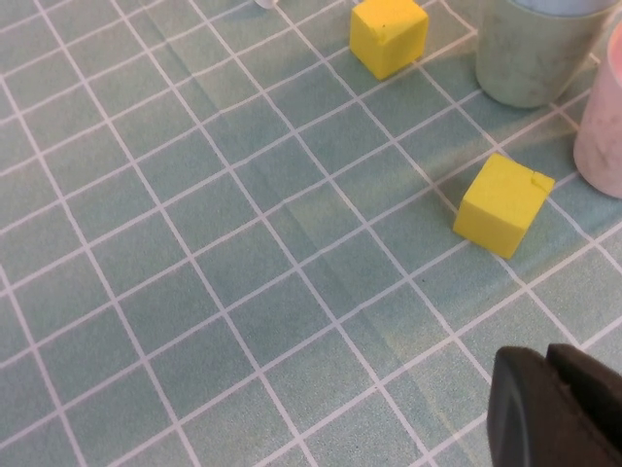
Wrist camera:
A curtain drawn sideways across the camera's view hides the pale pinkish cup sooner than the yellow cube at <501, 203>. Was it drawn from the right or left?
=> right
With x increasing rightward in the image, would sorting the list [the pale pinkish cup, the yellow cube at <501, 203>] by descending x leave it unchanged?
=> yes
